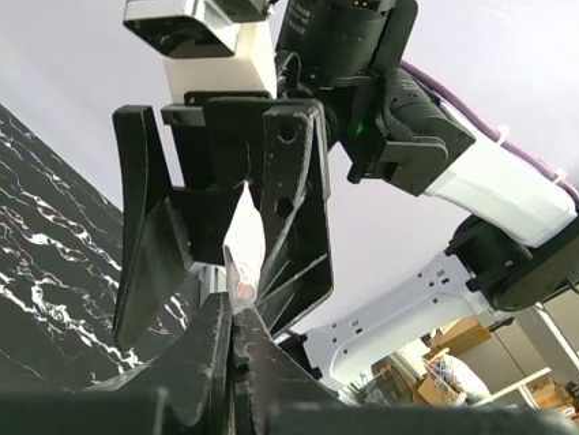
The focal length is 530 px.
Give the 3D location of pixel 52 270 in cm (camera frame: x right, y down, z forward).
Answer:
(-25.5, 5.7, 54.8)

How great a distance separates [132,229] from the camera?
264 mm

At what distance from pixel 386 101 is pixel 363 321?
0.316 m

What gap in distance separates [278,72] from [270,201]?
0.091 metres

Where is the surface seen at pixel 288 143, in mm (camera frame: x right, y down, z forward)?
(-1, -32, 235)

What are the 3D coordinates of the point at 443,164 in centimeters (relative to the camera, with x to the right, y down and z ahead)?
(10.1, -3.5, 36.3)

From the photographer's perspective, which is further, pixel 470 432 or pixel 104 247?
pixel 104 247

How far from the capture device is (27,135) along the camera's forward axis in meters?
0.666

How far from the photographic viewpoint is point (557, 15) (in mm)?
756

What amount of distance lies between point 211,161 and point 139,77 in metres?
0.512

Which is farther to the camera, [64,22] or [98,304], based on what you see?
[64,22]

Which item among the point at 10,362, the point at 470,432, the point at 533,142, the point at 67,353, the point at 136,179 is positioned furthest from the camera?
the point at 533,142

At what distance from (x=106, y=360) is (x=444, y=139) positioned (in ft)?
1.296

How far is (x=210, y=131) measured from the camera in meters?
0.262

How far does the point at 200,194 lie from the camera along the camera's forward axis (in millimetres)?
285

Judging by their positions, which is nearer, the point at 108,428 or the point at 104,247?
the point at 108,428

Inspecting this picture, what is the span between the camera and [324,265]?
0.275 meters

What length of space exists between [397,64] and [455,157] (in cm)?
8.7

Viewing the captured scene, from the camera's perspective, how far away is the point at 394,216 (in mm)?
920

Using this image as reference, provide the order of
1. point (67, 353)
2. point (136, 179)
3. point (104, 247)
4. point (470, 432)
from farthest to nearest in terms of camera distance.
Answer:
point (104, 247) > point (67, 353) > point (136, 179) > point (470, 432)

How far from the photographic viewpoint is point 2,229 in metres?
0.520

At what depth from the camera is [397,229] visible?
93.5cm
